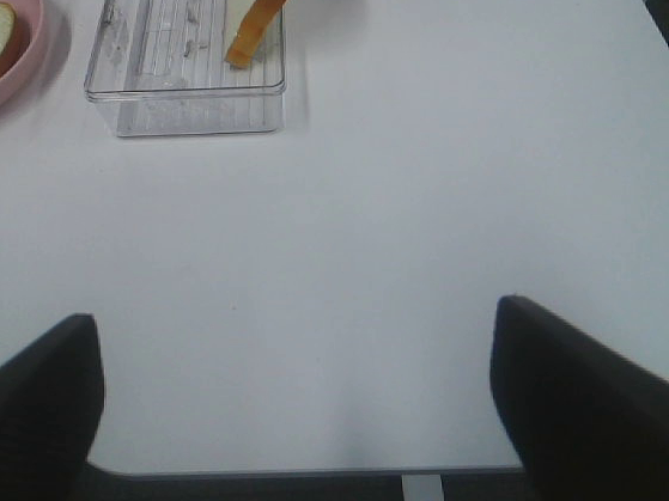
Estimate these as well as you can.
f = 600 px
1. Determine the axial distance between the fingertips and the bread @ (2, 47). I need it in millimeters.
About 365 millimeters
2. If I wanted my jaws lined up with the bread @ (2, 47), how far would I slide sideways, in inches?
8.1 inches left
